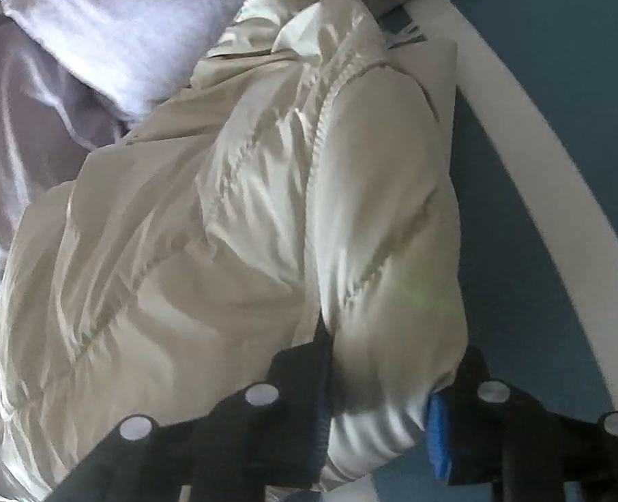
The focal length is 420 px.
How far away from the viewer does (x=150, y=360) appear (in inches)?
6.31

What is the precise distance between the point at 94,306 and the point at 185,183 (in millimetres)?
73

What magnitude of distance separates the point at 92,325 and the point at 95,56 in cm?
20.8

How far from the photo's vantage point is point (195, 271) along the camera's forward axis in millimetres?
166

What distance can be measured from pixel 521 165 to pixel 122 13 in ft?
0.874

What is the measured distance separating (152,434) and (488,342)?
0.132 meters

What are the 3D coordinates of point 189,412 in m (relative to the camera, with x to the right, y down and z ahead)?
(-0.044, 0.058, 0.140)

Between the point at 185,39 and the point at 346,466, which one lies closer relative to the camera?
the point at 346,466

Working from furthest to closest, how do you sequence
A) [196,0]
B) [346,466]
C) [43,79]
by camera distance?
[43,79] → [196,0] → [346,466]

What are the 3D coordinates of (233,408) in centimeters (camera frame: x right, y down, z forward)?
(-1.6, 3.2, 8.0)

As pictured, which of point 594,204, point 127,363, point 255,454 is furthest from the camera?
point 127,363

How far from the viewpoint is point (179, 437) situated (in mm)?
78

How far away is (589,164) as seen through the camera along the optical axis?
0.487ft

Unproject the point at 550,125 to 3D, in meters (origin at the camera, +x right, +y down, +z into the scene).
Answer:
(0.111, -0.057, 0.165)

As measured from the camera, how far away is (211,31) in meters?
0.249

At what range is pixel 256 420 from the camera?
0.077m

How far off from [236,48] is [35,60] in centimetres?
24.7

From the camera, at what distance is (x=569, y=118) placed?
159mm

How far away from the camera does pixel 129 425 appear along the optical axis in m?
0.075

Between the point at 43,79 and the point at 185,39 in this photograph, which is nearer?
the point at 185,39

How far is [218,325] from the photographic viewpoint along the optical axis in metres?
0.148

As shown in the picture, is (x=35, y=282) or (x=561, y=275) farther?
(x=35, y=282)

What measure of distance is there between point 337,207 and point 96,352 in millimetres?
141
